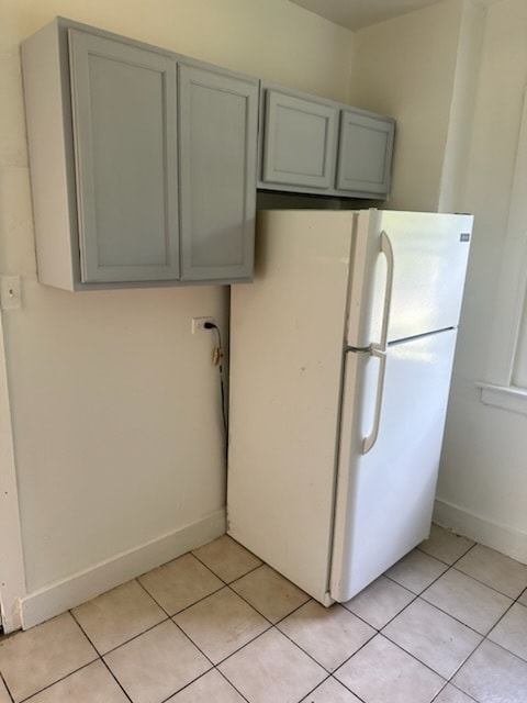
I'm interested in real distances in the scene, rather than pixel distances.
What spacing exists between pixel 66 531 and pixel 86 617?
1.17ft

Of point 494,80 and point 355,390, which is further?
point 494,80

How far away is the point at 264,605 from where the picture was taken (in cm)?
203

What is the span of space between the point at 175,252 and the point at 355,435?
93 cm

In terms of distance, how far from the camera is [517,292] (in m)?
2.24

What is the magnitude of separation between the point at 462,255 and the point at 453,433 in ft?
3.22

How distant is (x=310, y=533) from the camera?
203 centimetres

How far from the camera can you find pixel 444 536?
2549 millimetres

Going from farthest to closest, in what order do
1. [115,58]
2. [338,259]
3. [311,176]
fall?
1. [311,176]
2. [338,259]
3. [115,58]

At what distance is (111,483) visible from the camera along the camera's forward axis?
6.68ft

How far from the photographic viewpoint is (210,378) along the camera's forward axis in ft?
7.46

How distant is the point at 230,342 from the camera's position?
227 cm

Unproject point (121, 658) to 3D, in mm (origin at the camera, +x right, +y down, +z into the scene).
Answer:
(-516, 1114, 1758)

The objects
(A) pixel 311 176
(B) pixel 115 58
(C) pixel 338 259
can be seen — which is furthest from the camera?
(A) pixel 311 176

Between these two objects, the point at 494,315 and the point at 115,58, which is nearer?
the point at 115,58

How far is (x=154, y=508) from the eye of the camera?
2.21 m

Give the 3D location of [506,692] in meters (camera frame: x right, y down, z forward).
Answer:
(0.84, 1.18, 1.68)

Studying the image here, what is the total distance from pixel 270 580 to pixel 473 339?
1.51m

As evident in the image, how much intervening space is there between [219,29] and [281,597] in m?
2.38

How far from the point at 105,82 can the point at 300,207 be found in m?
1.22

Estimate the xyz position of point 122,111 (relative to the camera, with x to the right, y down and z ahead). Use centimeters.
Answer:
(-42, -72, 145)

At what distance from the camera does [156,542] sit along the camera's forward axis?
2.23m
